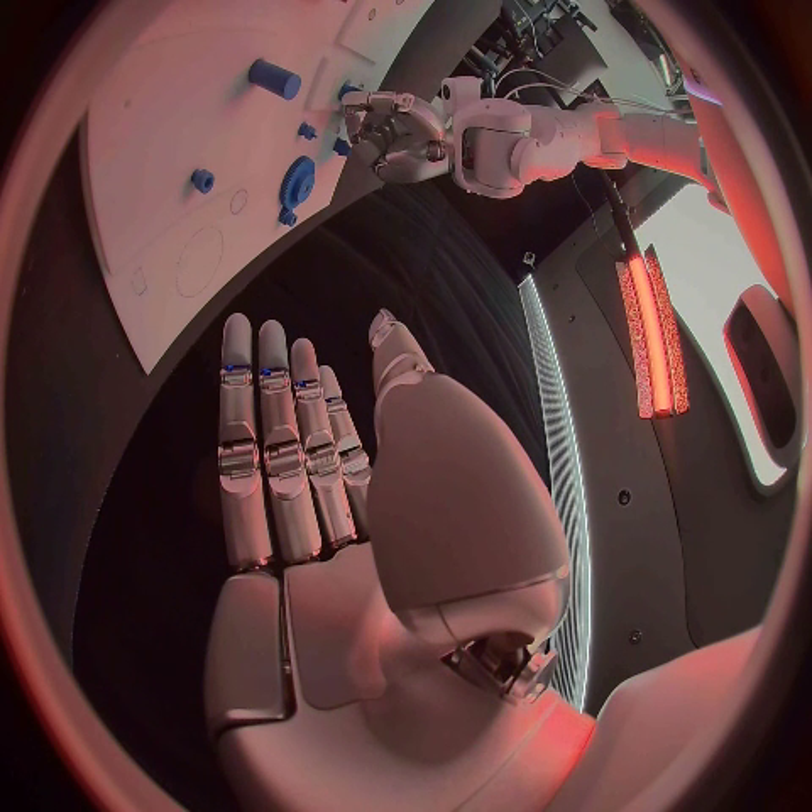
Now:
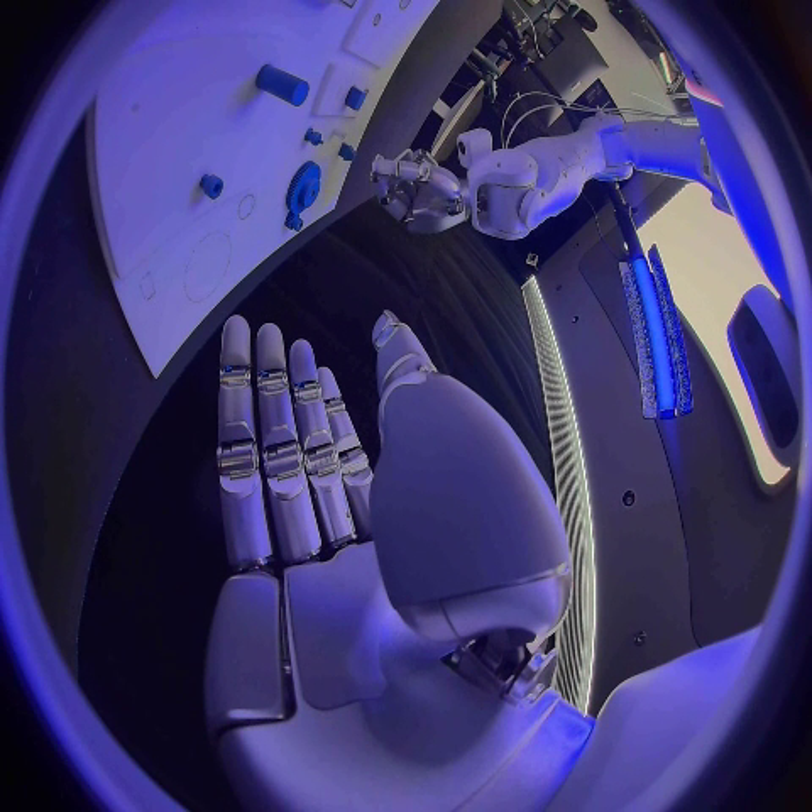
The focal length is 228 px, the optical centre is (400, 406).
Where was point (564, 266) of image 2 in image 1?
[560, 265]
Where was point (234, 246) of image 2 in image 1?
[226, 241]
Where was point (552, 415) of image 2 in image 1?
[547, 410]
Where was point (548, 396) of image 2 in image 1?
[544, 397]
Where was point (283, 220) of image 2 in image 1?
[276, 216]
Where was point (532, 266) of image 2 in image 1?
[528, 265]
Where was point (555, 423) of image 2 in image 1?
[550, 417]
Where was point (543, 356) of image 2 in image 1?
[540, 356]
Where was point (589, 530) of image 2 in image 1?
[584, 524]
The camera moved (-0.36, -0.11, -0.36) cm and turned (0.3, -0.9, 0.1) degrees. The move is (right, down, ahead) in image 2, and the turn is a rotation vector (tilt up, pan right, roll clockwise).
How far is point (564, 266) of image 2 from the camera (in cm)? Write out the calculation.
In image 1: (560, 265)
Lens distortion: too large to triangulate
Depth ≈ 199.0 cm
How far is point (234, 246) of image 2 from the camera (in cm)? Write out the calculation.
In image 1: (226, 241)
Lens distortion: too large to triangulate
Depth ≈ 18.0 cm
